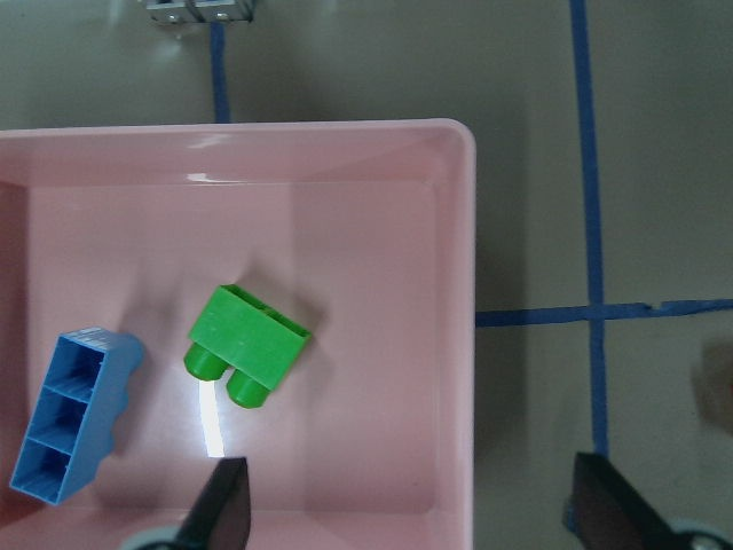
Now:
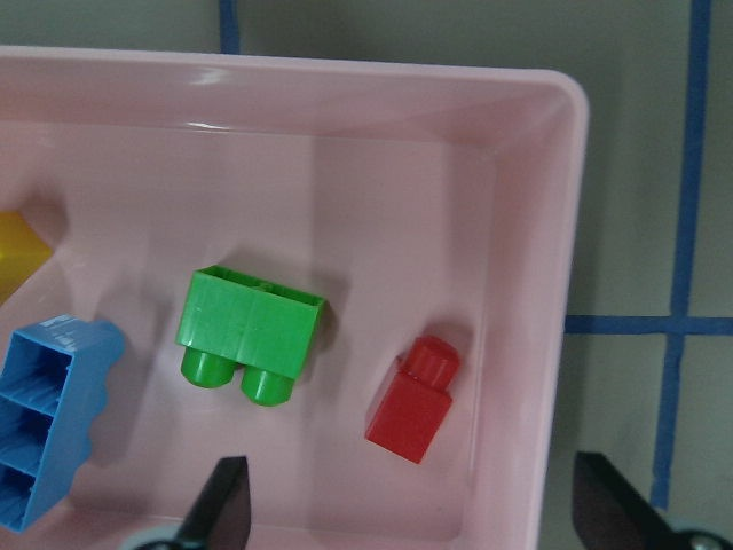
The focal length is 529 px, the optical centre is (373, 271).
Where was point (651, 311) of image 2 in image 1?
[573, 302]
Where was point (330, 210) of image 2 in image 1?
[308, 236]
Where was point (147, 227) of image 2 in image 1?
[162, 259]
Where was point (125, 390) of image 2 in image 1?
[144, 396]
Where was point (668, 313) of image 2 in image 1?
[587, 303]
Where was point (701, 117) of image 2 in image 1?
[593, 146]
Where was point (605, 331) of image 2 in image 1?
[537, 321]
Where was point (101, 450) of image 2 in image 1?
[123, 451]
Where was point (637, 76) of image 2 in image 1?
[540, 119]
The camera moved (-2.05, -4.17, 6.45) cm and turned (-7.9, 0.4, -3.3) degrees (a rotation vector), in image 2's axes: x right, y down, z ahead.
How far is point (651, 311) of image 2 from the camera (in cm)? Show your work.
Match in image 1: (573, 302)
Lens distortion: small
Corrected for the turn = (573, 302) rotated by (7.9, -0.4, 3.3) degrees = (569, 240)
Parallax in x = 569 - 651 = -82 px
Pixels from centre = 569 - 373 = 196 px
Depth = (focal length × move right - pixels from centre × move ahead) / parallax = (529 × (-2.05) - 196 × 6.45) / (-82) = (-1084.45 - 1264.2) / (-82) = -2348.65 / (-82) = 28.6 cm
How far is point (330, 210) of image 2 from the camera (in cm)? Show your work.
Match in image 1: (308, 236)
Lens distortion: small
Corrected for the turn = (308, 236) rotated by (7.9, -0.4, 3.3) degrees = (307, 158)
Parallax in y = 158 - 210 = -52 px
Pixels from centre = 158 - 271 = -113 px
Depth = (focal length × move down - pixels from centre × move ahead) / parallax = (529 × (-4.17) - (-113) × 6.45) / (-52) = (-2205.93 - (-728.85)) / (-52) = -1477.08 / (-52) = 28.4 cm
